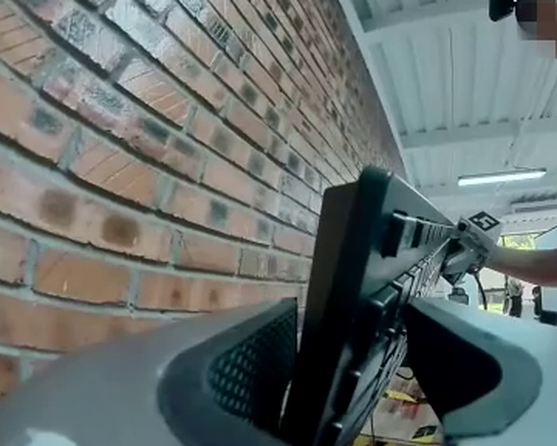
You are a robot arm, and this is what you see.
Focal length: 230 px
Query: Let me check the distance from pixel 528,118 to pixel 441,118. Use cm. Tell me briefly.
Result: Going straight from pixel 528,118 to pixel 441,118 covers 104.4 centimeters.
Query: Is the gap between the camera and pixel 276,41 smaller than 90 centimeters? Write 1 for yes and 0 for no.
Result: 1
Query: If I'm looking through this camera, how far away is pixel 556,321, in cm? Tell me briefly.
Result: The camera is separated from pixel 556,321 by 154.6 centimeters.
